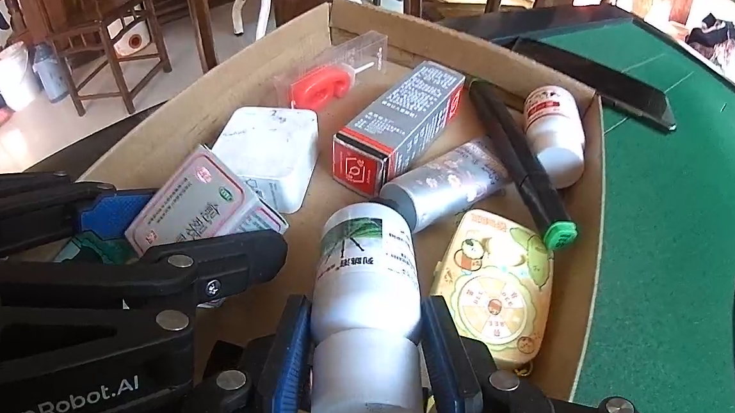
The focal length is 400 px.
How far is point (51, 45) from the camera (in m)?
1.339
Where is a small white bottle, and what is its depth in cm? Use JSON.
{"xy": [555, 133], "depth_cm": 18.7}
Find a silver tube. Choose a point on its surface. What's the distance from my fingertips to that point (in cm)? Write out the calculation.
Where the fingertips would meet: at (366, 322), depth ≈ 12.9 cm
Silver tube: at (446, 178), depth ≈ 17.4 cm
Forward = object depth − fingertip depth = 17.4 − 12.9 = 4.5 cm
Right of the fingertips ≈ 3.6 cm
Down from the fingertips ≈ -5.2 cm
Total distance = √(forward² + right² + down²) = √(4.5² + 3.6² + (-5.2)²) = 7.8 cm
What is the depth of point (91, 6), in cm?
143.1
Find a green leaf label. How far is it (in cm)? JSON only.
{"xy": [368, 261], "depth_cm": 11.3}
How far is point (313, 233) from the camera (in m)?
0.174
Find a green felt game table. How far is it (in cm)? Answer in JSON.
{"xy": [677, 204], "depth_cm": 20.7}
